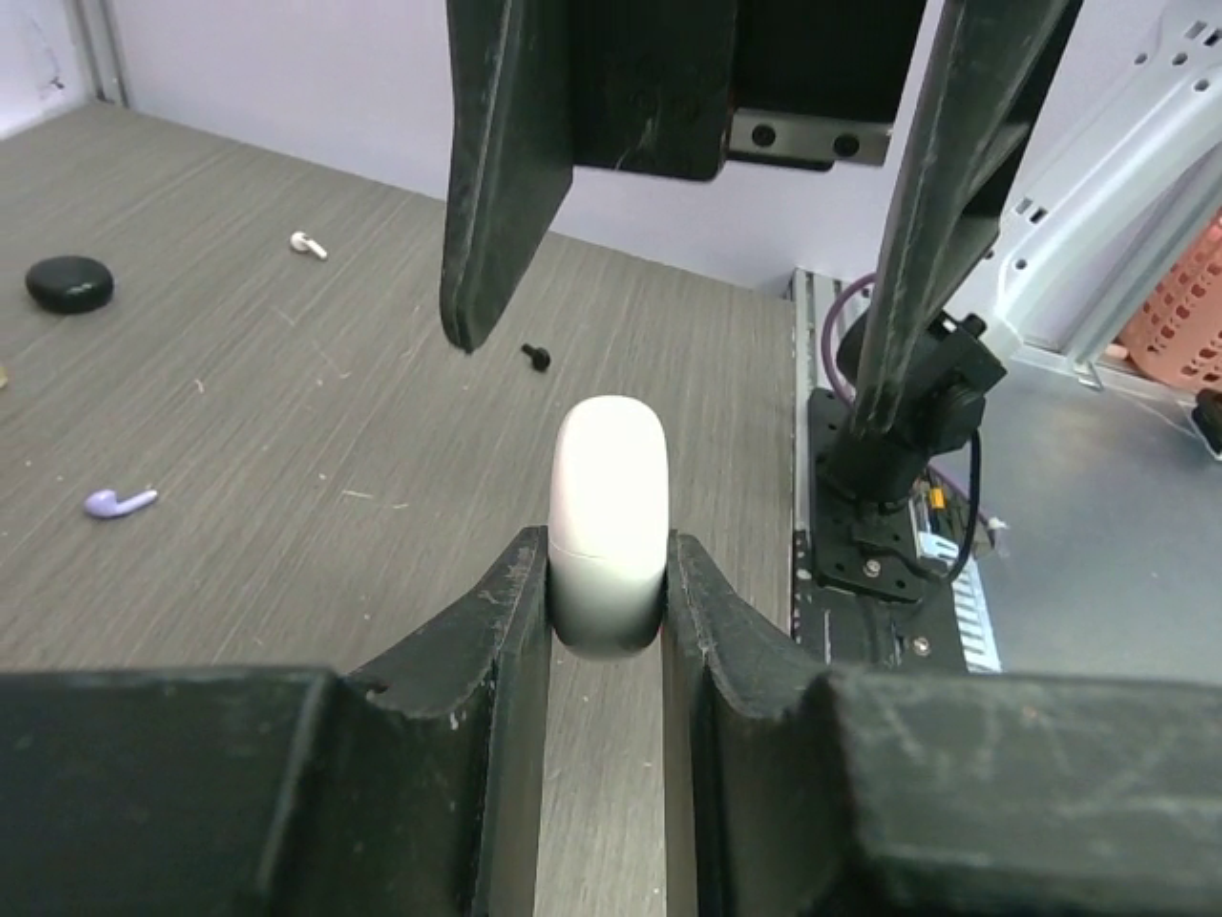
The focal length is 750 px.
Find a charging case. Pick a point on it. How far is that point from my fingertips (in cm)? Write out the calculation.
Where the fingertips would meet: pixel (600, 546), depth ≈ 14.9 cm
Charging case: pixel (610, 478), depth ≈ 12.3 cm
Forward = object depth - fingertip depth = 12.3 - 14.9 = -2.6 cm
Right of the fingertips ≈ 0.2 cm
Down from the fingertips ≈ -1.4 cm
Total distance = √(forward² + right² + down²) = √((-2.6)² + 0.2² + (-1.4)²) = 3.0 cm
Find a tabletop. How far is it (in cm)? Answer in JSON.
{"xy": [287, 421], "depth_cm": 46.8}
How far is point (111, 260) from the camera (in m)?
0.55
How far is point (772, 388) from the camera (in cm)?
60.6
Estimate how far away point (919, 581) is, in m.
0.47
